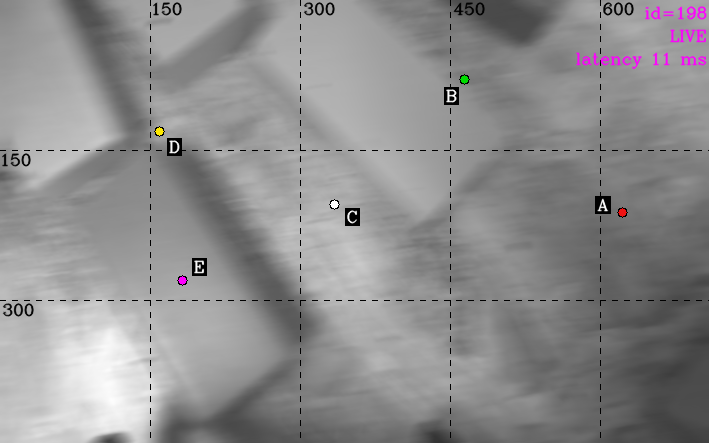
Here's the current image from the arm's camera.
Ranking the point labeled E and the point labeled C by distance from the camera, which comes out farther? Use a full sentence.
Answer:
Between the point labeled E and the point labeled C, the object deeper in the scene is the point labeled C.
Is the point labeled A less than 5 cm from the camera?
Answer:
No
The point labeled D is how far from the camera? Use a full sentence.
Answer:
Looking through the camera, the point labeled D is about 11.2 cm away.
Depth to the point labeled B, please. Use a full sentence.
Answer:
In camera coordinates, the point labeled B has a depth of 12.1 cm.
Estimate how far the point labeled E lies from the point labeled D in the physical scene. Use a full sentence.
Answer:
A straight line from the point labeled D to the point labeled E would be 4.5 cm long.
